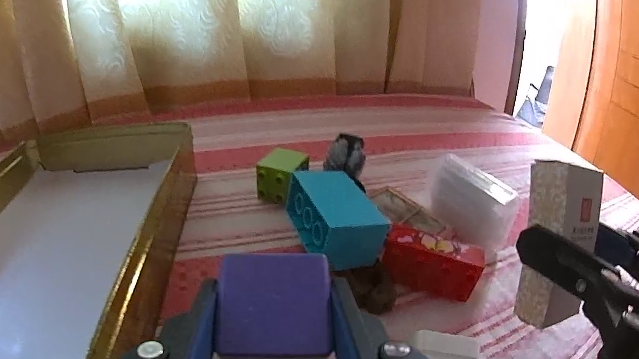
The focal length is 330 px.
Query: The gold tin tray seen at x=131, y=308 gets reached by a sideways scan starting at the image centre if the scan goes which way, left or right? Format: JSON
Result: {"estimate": "left"}
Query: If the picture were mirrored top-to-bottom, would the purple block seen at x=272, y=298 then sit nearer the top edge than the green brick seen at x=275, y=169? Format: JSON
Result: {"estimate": "yes"}
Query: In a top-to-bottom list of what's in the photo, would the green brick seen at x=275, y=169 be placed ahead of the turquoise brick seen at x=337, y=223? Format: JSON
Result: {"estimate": "yes"}
